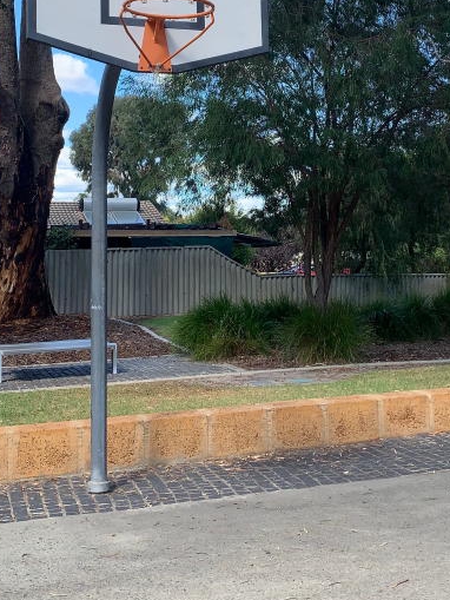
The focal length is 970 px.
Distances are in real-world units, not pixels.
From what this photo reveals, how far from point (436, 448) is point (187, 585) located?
11.4 ft

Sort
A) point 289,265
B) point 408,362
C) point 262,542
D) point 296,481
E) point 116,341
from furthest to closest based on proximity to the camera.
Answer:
point 289,265 → point 116,341 → point 408,362 → point 296,481 → point 262,542

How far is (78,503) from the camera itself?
657cm

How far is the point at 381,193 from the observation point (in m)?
15.7

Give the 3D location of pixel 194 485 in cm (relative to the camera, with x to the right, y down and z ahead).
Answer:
(-20, 128, 700)

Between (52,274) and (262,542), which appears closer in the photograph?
(262,542)

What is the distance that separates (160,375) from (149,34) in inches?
282

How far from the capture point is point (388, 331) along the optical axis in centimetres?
1794

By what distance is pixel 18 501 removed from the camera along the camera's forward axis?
6.68m

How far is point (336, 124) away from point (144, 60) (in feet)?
27.5

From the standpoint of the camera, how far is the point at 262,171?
616 inches

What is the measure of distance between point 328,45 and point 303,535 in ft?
36.6

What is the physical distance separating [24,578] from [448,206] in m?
13.6

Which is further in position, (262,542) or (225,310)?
(225,310)

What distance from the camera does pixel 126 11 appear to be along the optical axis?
7.59m

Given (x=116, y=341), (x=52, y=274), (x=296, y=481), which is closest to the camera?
(x=296, y=481)

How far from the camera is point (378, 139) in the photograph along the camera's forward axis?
51.4ft

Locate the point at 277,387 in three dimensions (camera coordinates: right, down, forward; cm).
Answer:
(63, 102, 1166)

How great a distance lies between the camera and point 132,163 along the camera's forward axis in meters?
46.4

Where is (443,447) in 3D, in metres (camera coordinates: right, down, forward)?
(1.78, 1.19, 7.93)

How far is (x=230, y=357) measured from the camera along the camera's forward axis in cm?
1595

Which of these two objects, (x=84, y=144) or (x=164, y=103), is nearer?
(x=164, y=103)

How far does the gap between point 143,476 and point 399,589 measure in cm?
289
